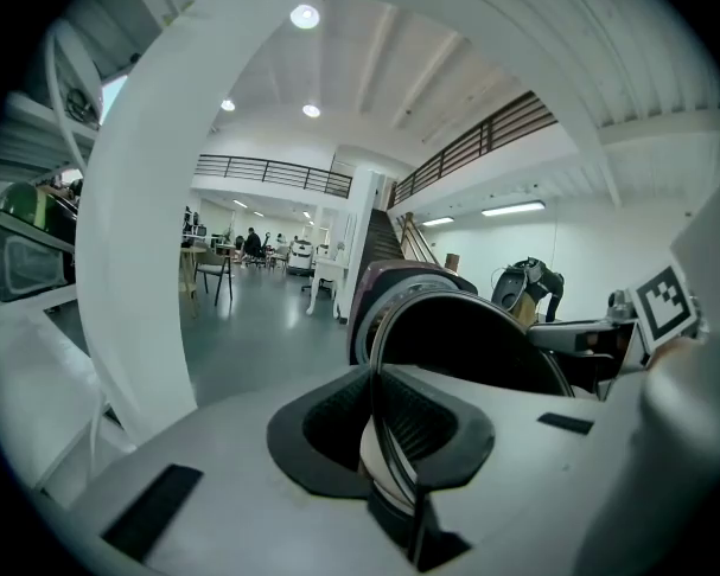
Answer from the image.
How far is the surface at (306, 168) from where the picture was taken?
About 4.91 meters from the camera.

Give the depth of the surface at (214, 305) relative to the camera.
2.06 meters or so.

For the surface at (242, 162) and the surface at (282, 292), whose distance to the camera is larger?
The surface at (242, 162) is deeper.

Looking at this photo, what's the depth of the surface at (282, 183)?
Depth: 4.83 meters.

distance camera the surface at (327, 184)
About 5.16 meters from the camera.

From where this photo was taken, how far away is the surface at (261, 164)?
Around 4.52 meters.

how far between the surface at (282, 183) and the surface at (282, 292)
About 3.78 meters apart.

Work out how far the surface at (306, 168) is from the surface at (327, 184).
Close to 0.86 meters.

